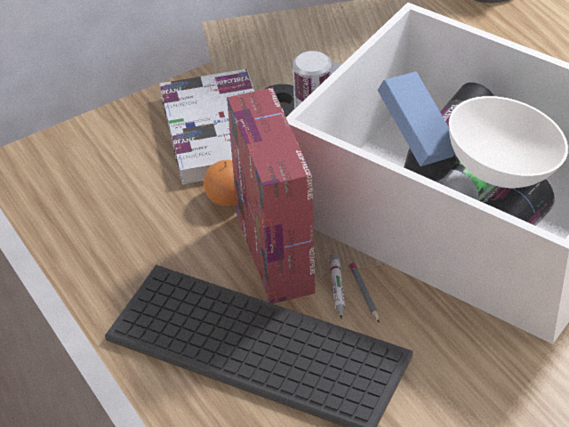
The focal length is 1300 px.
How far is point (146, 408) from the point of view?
60.68 inches

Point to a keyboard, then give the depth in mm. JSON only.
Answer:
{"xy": [261, 348], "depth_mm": 1578}

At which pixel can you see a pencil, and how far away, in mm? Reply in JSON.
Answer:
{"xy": [364, 291], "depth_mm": 1648}

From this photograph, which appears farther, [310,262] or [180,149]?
[180,149]

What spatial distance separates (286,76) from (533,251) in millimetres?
602

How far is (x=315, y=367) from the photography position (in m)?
1.554

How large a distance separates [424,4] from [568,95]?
43.6 cm

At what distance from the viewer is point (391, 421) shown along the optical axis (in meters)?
1.516

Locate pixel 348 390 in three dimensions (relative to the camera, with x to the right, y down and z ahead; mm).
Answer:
(76, 209, 1532)

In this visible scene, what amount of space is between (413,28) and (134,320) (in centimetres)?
57.3

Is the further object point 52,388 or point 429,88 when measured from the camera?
point 429,88

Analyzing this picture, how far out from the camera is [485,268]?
5.170 feet

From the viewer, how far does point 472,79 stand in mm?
1808

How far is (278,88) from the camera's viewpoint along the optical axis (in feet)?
6.305

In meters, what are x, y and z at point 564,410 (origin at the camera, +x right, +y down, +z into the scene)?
(0.328, 0.230, 1.518)

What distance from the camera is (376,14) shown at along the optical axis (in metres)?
2.073

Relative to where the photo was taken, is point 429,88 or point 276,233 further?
point 429,88

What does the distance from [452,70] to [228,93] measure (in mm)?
330

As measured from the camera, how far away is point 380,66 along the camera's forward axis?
5.872ft
